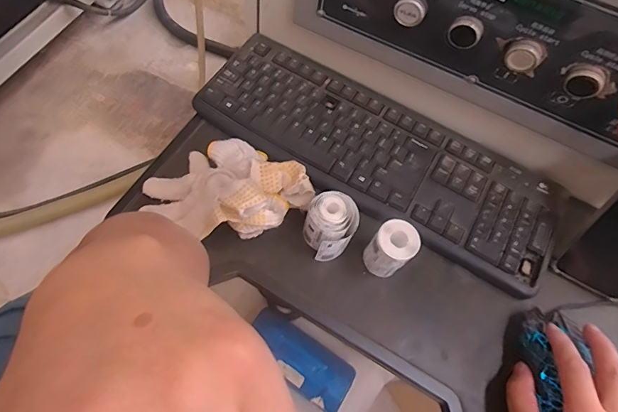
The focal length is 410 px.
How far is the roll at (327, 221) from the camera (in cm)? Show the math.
Edges: (330, 190), (330, 260)
Actual size ≈ 7.3 cm
Size in the image = 260 − 190 = 70 px
Depth = focal length × actual size ÷ size in the image = 410 × 7.3 ÷ 70 = 42.8 cm
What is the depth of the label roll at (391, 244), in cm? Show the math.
Edges: (410, 223), (374, 275)
Actual size ≈ 6.5 cm
Size in the image = √((410 − 374)² + (275 − 223)²) = 63 px
Depth = focal length × actual size ÷ size in the image = 410 × 6.5 ÷ 63 = 42.3 cm
